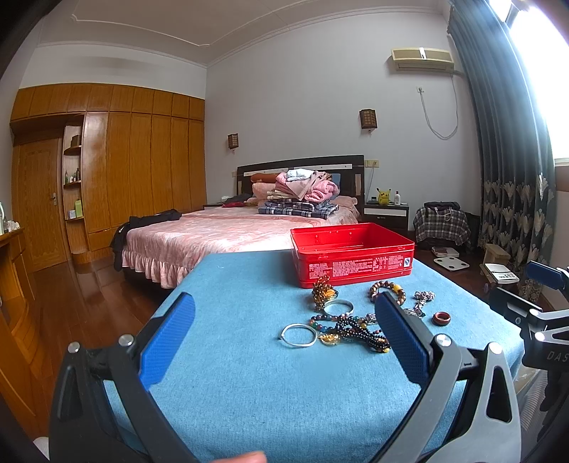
Looking from the camera, how much further away is the point at (188,175) than the red tin at pixel (352,264)?

Roughly 308 centimetres

Looking from the camera, how much further away is the point at (245,181) than the point at (139,274)?

Roughly 196 centimetres

Looking from the camera, how much further away is the point at (272,95) than the point at (289,214)?

Roughly 112 centimetres

Looking from the camera, how much further away is the point at (239,87) than the point at (445,254)?

Roughly 130 centimetres

Roughly how far is the red tin at pixel (352,264) from the point at (239,87) in the actual scene?

Roughly 378 centimetres

